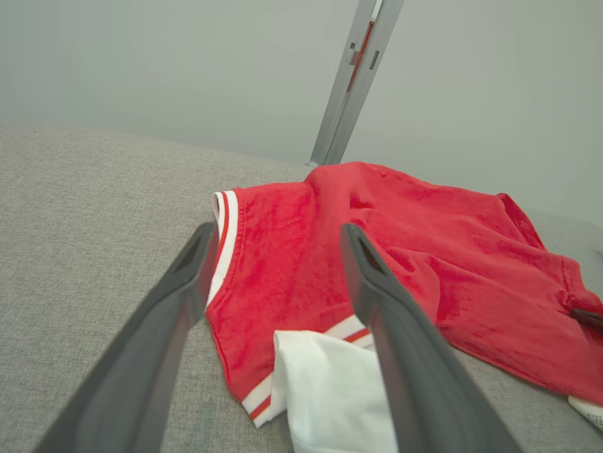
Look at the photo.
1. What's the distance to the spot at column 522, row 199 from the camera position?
0.876m.
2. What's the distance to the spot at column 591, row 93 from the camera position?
0.705m.
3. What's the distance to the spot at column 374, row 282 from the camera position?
0.082m.
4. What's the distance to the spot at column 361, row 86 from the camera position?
0.647m.
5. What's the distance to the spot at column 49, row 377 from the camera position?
0.145m.
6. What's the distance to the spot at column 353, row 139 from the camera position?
0.720m.
